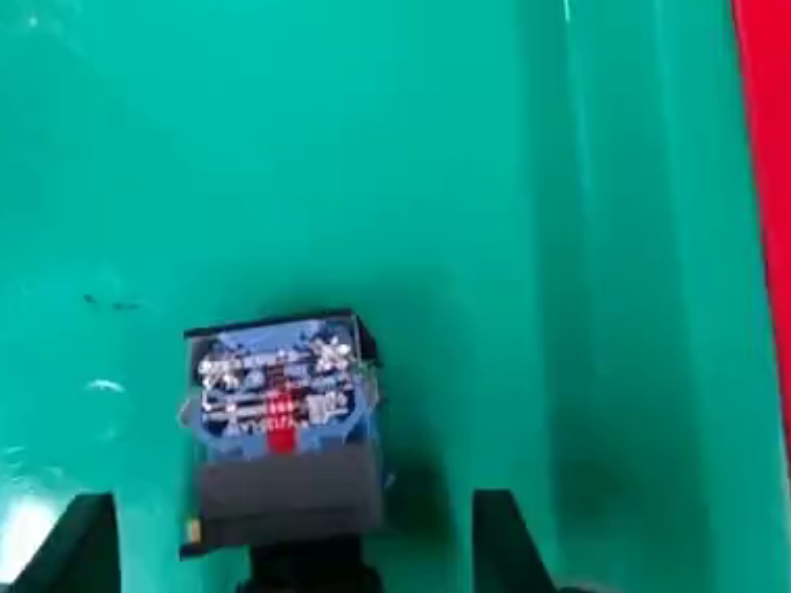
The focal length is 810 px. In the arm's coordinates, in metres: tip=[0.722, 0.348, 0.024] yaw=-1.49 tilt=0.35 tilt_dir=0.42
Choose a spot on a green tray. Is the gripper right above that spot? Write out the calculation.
Green tray: pixel (197, 105)
Where the gripper would land: (300, 514)
Gap right in the image: about -0.027 m
Gap up in the image: about 0.089 m
Image right, in the arm's axes = (cos(yaw), sin(yaw)) = (cos(-1.49), sin(-1.49)) = (0.081, -0.997)
Image up, in the arm's axes = (-sin(yaw), cos(yaw)) = (0.997, 0.081)
Move = gap right * image right + gap up * image up = -0.027 * (0.081, -0.997) + 0.089 * (0.997, 0.081) = (0.087, 0.034) m
Target = tip + move = (0.722, 0.348) + (0.087, 0.034) = (0.809, 0.382) m
Length of the move = sqrt(0.087^2 + 0.034^2) = 0.093 m
Lined up (within 0.02 m)? 0.093 >= 0.02, so no
